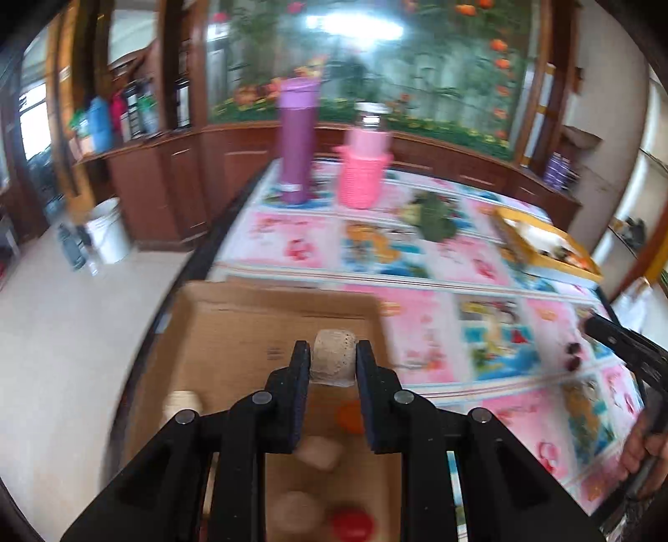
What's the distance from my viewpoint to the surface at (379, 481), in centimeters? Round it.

About 16 cm.

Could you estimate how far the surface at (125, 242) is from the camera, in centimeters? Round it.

About 132 cm.

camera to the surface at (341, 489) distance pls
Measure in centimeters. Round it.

About 15 cm.

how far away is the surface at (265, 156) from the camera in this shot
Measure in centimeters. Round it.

About 118 cm.

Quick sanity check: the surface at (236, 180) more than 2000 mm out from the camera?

No.

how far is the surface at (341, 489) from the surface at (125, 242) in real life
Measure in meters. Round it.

About 1.90 m.

